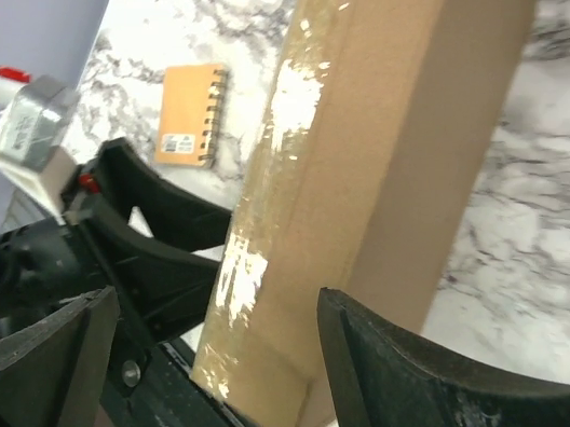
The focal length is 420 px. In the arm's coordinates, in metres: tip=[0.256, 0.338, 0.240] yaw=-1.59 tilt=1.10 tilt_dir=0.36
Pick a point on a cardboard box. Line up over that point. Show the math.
Cardboard box: at (396, 71)
Going straight down, the gripper lands at: (266, 297)
Gap right in the picture ≈ 0.055 m
Gap up in the picture ≈ 0.085 m
Picture right, in the arm's axes = (cos(yaw), sin(yaw)) = (cos(-1.59), sin(-1.59)) = (-0.019, -1.000)
Picture up, in the arm's axes = (-sin(yaw), cos(yaw)) = (1.000, -0.019)
Move = gap right * picture right + gap up * picture up = 0.055 * (-0.019, -1.000) + 0.085 * (1.000, -0.019) = (0.084, -0.057) m
Goal = tip + move = (0.256, 0.338) + (0.084, -0.057) = (0.340, 0.281) m
Length of the move = sqrt(0.084^2 + (-0.057)^2) = 0.102 m
Lined up before the move (within 0.02 m)? 0.102 >= 0.02, so no
